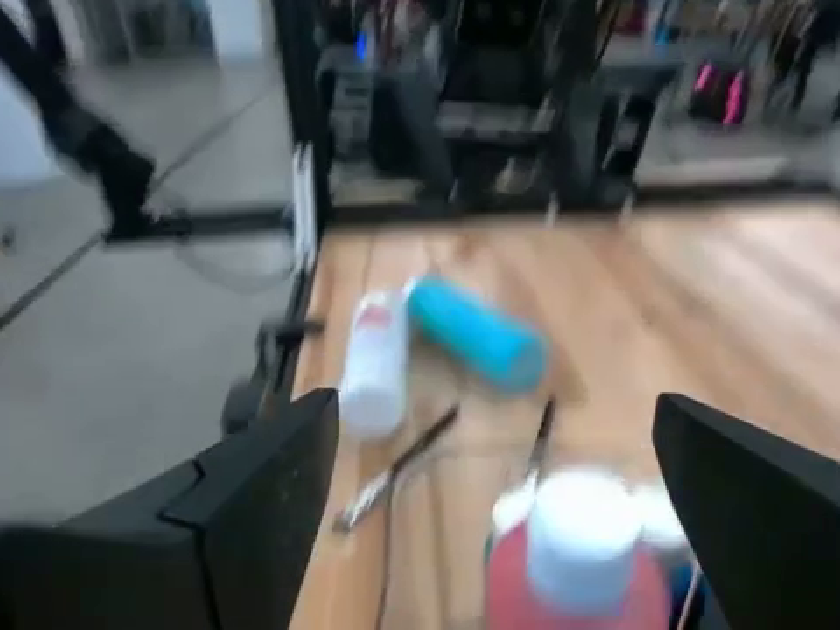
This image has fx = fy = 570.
The gripper's remaining advance to be level with the teal bottle at (480, 333) is 13 inches.
